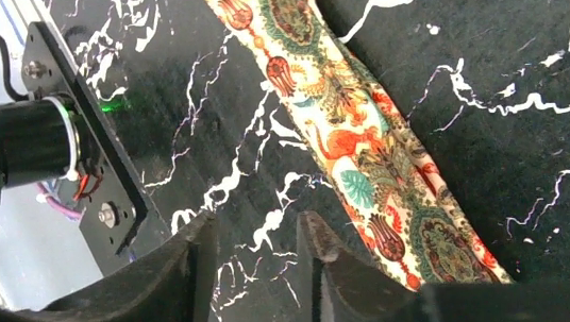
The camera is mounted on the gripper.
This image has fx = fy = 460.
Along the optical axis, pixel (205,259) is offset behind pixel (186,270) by 0.9 inches.
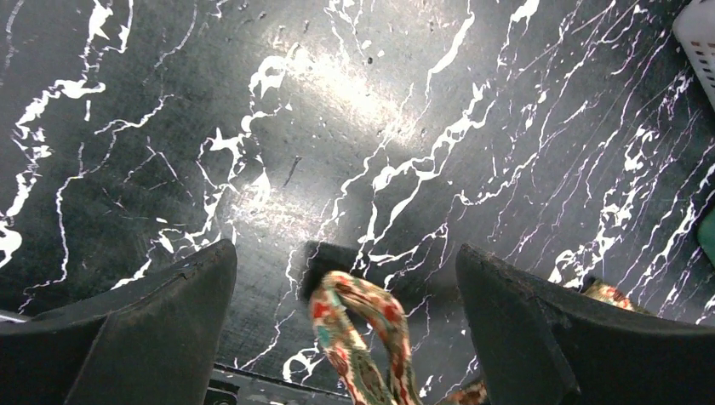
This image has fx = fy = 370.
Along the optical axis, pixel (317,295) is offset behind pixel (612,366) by 8.0 inches.
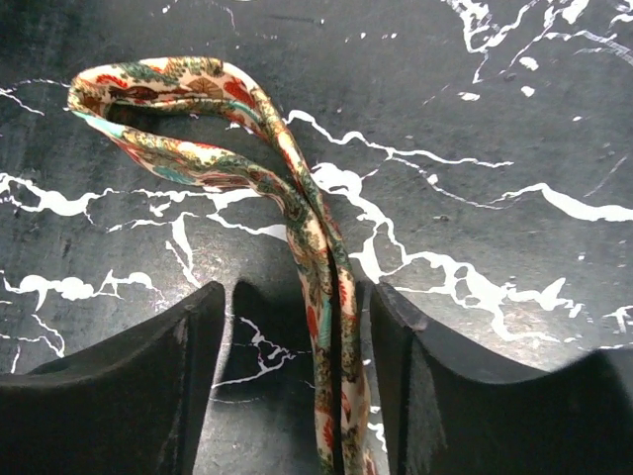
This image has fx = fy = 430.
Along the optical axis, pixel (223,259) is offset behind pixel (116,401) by 3.9 inches.
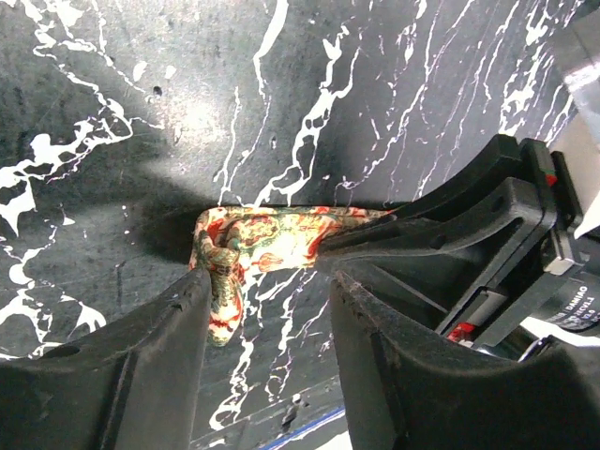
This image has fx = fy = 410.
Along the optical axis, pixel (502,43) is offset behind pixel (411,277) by 2.2 inches.
